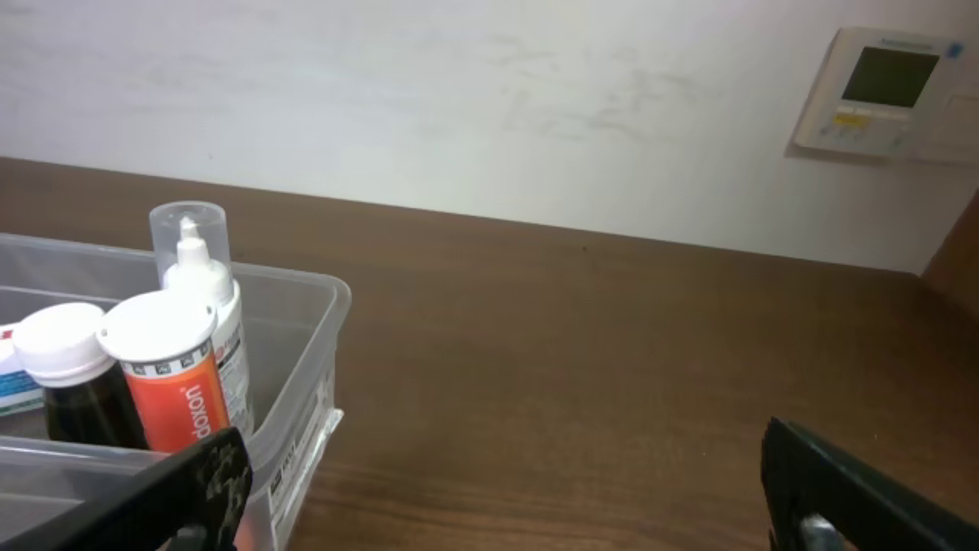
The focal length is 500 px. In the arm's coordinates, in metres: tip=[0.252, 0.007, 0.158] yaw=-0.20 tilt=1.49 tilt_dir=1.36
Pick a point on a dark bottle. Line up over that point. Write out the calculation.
Dark bottle: pixel (89, 407)
Where the gripper would land: below the picture
Error right in the picture ≈ -0.146 m
Error up in the picture ≈ 0.075 m
Picture right, in the arm's axes = (cos(yaw), sin(yaw)) = (cos(-0.20), sin(-0.20)) = (0.980, -0.199)
Picture up, in the arm's axes = (-sin(yaw), cos(yaw)) = (0.199, 0.980)
Move = error right × picture right + error up × picture up = -0.146 × (0.980, -0.199) + 0.075 × (0.199, 0.980) = (-0.128, 0.103) m
Target = tip + move = (0.252, 0.007) + (-0.128, 0.103) = (0.124, 0.110) m
Distance to move = √((-0.128)² + 0.103²) = 0.164 m
Lined up before moving (within 0.02 m)? 0.164 ≥ 0.02, so no
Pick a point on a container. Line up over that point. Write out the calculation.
Container: pixel (55, 473)
Where the gripper would land: below the picture
Error right in the picture ≈ -0.134 m
Error up in the picture ≈ 0.044 m
Picture right, in the arm's axes = (cos(yaw), sin(yaw)) = (cos(-0.20), sin(-0.20)) = (0.980, -0.199)
Picture up, in the arm's axes = (-sin(yaw), cos(yaw)) = (0.199, 0.980)
Move = error right × picture right + error up × picture up = -0.134 × (0.980, -0.199) + 0.044 × (0.199, 0.980) = (-0.123, 0.070) m
Target = tip + move = (0.252, 0.007) + (-0.123, 0.070) = (0.129, 0.077) m
Distance to move = √((-0.123)² + 0.070²) = 0.142 m
Lined up before moving (within 0.02 m)? 0.142 ≥ 0.02, so no
